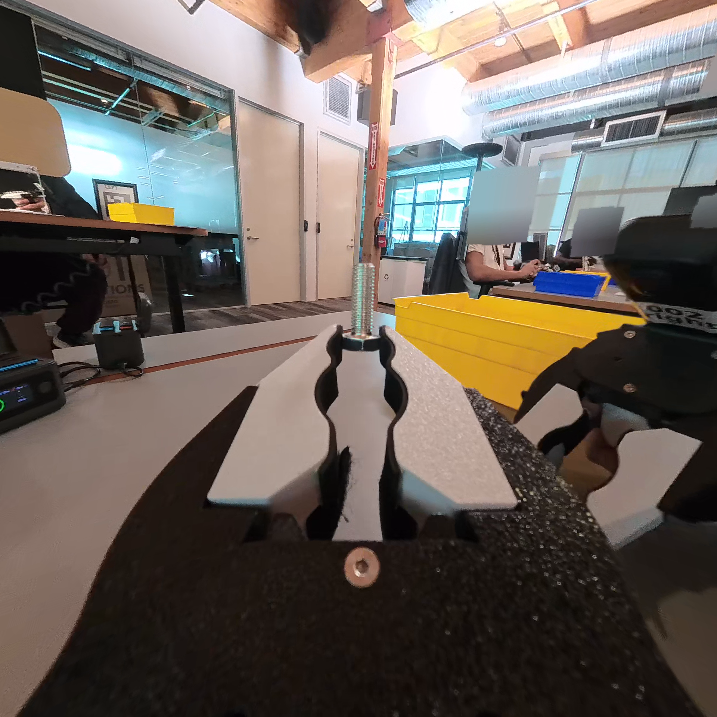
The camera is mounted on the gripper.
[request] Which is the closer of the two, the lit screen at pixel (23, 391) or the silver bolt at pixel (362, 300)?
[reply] The silver bolt
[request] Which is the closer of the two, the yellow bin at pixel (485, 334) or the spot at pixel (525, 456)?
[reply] The spot at pixel (525, 456)
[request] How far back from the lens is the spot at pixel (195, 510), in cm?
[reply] 6.1 centimetres
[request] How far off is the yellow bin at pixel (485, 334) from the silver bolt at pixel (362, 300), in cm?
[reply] 26.7 centimetres
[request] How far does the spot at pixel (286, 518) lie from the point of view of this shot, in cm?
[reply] 6.0 centimetres
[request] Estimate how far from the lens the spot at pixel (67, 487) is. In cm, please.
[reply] 20.8 centimetres
